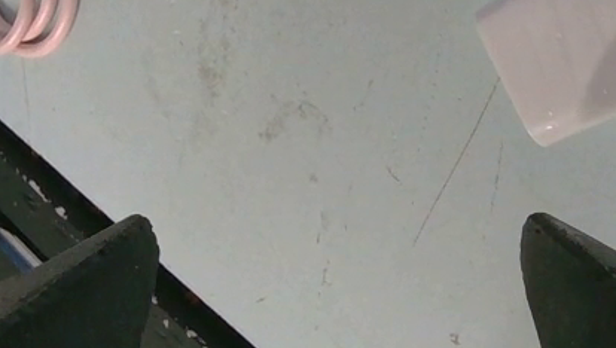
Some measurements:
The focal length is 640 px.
Q: Can you tell if the white two-prong plug near column 591, row 34 is closer to the camera than the surface at column 51, row 149? Write 1 for yes and 0 for no.
A: 1
Q: Can you tell if the surface at column 177, row 30 is closer to the camera than the surface at column 499, row 136? Write 1 for yes and 0 for no.
A: 0
Q: Can you tell if the surface at column 268, row 76 is closer to the camera than the surface at column 613, row 203? Write 1 for yes and 0 for no.
A: 0
Q: Can you tell if the surface at column 595, row 162 is closer to the camera than the surface at column 51, row 201? Write 1 for yes and 0 for no.
A: 1
Q: Could you work out the distance between the white two-prong plug near column 591, row 34 and the surface at column 499, row 136? Tell me briefly.
A: Straight line: 55 mm.
Q: If you stretched a string from the surface at column 51, row 201 straight to the surface at column 177, row 30, how long would it be? Tell me briefly.
A: Looks like 154 mm.
